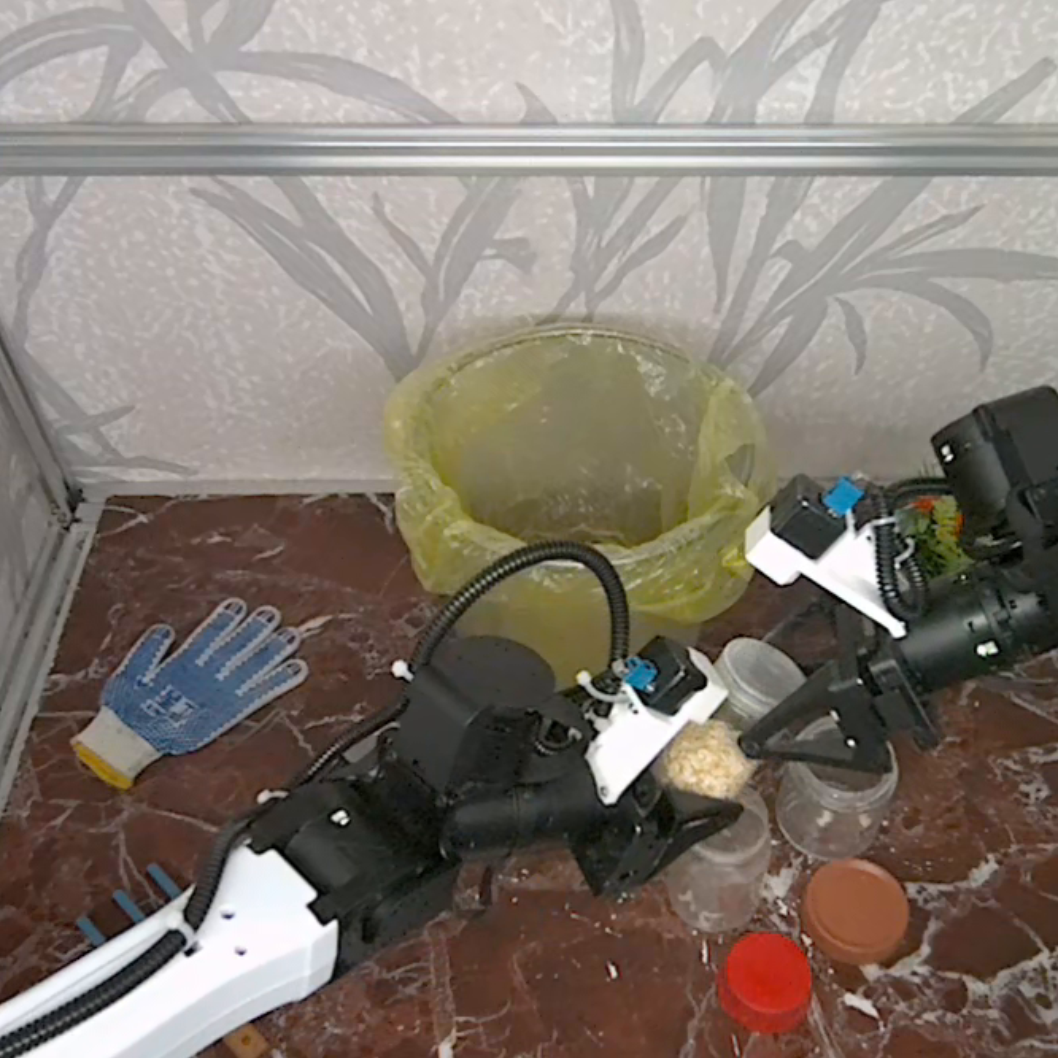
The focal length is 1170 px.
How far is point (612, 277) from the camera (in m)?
1.09
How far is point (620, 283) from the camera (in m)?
1.09
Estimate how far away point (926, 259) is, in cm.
107.1
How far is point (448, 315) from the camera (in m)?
1.12
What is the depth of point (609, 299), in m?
1.10
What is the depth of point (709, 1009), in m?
0.89
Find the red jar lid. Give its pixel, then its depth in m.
(766, 980), 0.886 m
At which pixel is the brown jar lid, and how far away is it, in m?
(853, 914), 0.921 m
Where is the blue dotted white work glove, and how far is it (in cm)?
(162, 702), 105.9 cm
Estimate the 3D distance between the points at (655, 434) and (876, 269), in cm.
28.7
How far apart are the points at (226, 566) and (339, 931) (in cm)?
71.2
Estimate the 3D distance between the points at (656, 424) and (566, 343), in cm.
10.0
